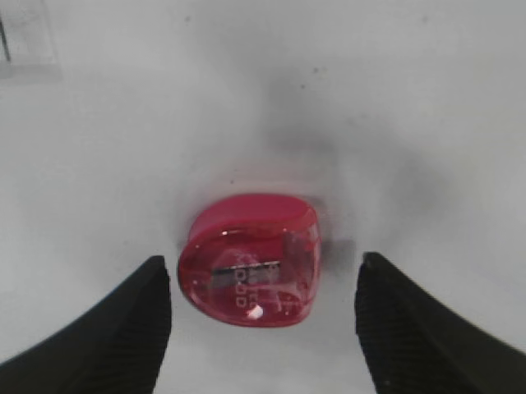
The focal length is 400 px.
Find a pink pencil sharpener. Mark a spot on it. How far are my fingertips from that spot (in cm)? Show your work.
Where the fingertips would meet: pixel (260, 266), depth ≈ 12.1 cm
Pink pencil sharpener: pixel (247, 260), depth ≈ 11.1 cm
Ahead = object depth - fingertip depth = 11.1 - 12.1 = -1.0 cm
Right of the fingertips ≈ -0.3 cm
Down from the fingertips ≈ -0.4 cm
Straight-line distance = √(ahead² + right² + down²) = √((-1.0)² + (-0.3)² + (-0.4)²) = 1.1 cm
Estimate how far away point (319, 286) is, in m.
0.134
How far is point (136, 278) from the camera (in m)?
0.100
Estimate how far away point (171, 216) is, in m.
0.126
